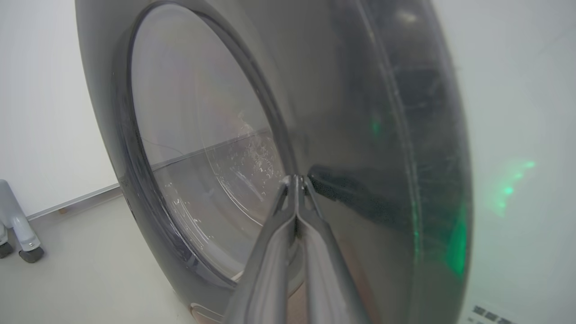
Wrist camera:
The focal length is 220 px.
### Looking from the camera, how much further away is the spot at pixel 53,240 than the spot at pixel 108,281?
Taking the spot at pixel 108,281 as the reference, the spot at pixel 53,240 is farther away by 4.1 in.

### Looking from the camera, how much further away is the spot at pixel 60,67 than the spot at pixel 141,310?
Taking the spot at pixel 141,310 as the reference, the spot at pixel 60,67 is farther away by 5.7 in.

### Would you say the spot at pixel 67,244 lies more than 10 in from where the camera is?
Yes

